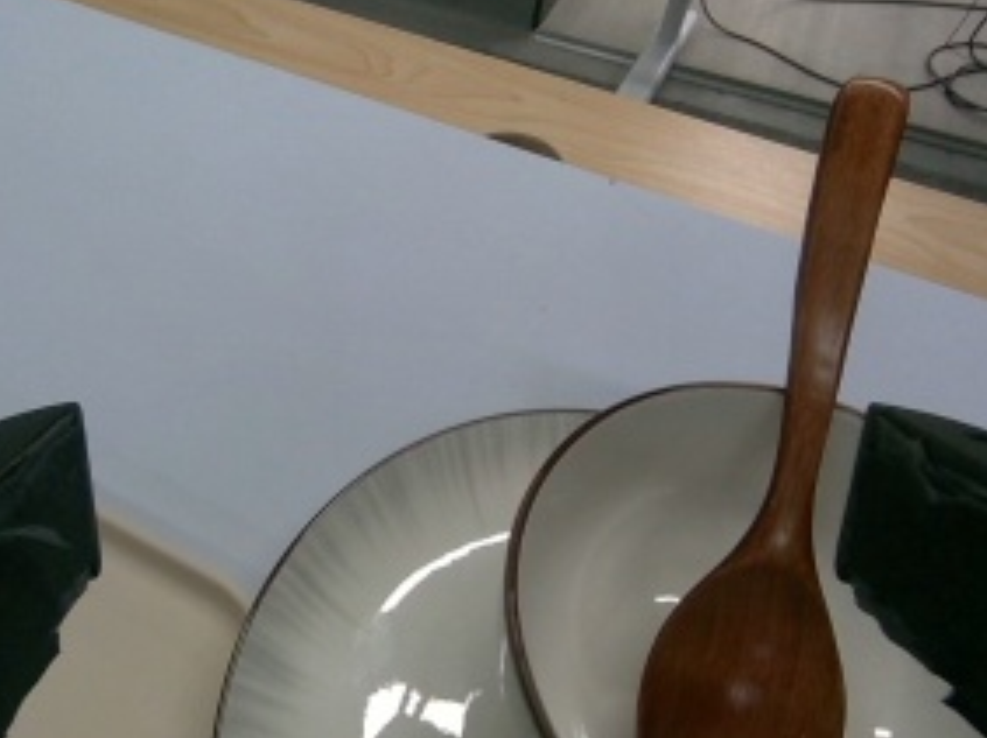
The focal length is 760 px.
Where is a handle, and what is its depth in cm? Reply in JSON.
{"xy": [869, 110], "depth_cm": 17.7}
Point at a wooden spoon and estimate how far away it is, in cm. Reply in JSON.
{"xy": [740, 708], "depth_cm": 15.1}
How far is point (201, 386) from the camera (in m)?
0.26
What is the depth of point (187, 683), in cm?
20.0
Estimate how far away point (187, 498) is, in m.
0.24
